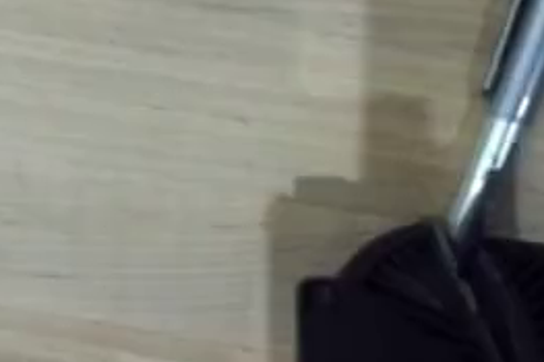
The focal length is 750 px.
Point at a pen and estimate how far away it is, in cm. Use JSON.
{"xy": [516, 77], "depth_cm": 19.0}
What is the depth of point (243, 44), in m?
0.195
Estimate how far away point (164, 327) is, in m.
0.217
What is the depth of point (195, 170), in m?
0.204
